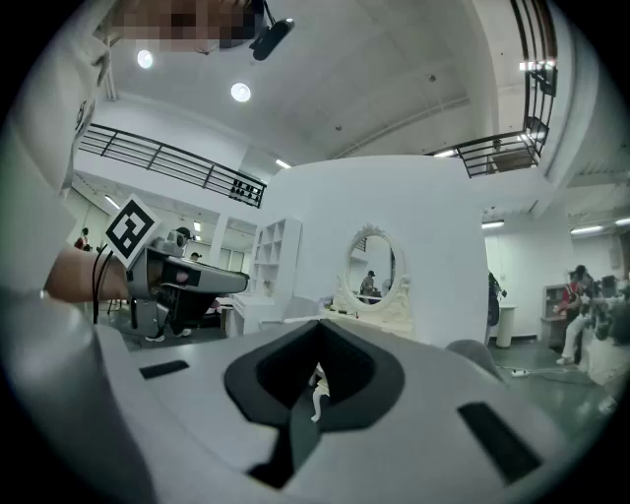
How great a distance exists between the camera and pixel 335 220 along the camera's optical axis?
1561 mm

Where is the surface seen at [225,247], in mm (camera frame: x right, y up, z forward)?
(-3474, 36, 5145)

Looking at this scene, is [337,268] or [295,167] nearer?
[337,268]

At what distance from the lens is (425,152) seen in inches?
123.88

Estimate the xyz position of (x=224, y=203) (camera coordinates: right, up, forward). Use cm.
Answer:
(-224.8, 110.1, 320.6)

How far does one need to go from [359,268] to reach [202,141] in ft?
16.538

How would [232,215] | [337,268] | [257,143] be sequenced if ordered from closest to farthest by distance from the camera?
1. [337,268]
2. [232,215]
3. [257,143]

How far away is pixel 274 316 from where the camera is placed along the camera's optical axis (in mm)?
1620

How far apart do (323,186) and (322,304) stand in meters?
1.450

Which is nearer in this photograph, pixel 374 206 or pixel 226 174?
pixel 374 206

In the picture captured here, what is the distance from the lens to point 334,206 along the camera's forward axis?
162.3 centimetres

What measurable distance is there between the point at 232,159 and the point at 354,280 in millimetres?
4534

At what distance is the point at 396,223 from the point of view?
1053mm

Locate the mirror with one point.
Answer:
(373, 267)

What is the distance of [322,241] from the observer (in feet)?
5.380

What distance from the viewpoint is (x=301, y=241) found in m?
1.933

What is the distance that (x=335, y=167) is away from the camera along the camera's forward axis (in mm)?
1781

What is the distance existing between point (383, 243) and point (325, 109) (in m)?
4.148
